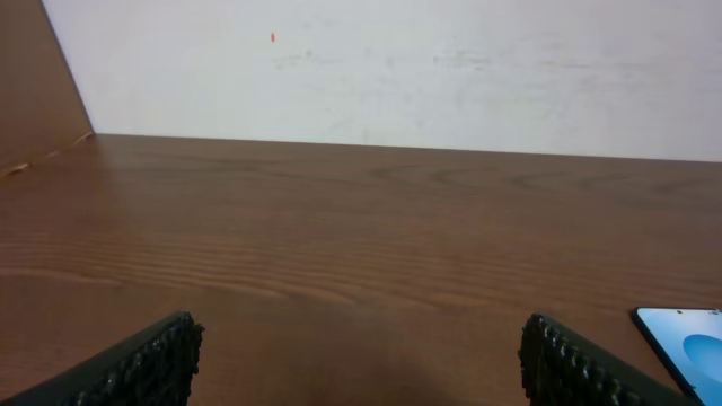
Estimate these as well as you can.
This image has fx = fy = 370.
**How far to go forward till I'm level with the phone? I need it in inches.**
5.6 in

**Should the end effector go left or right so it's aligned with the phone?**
right

